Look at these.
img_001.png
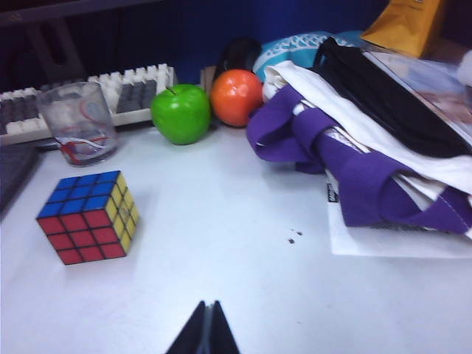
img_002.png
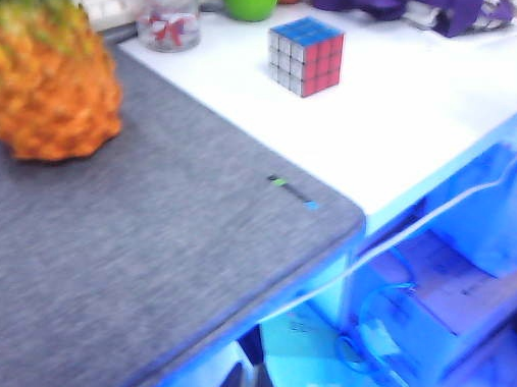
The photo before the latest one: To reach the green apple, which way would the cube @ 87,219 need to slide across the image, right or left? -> Right
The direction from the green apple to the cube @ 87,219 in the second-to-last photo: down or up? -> Down
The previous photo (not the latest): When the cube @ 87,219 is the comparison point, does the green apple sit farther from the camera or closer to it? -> Farther
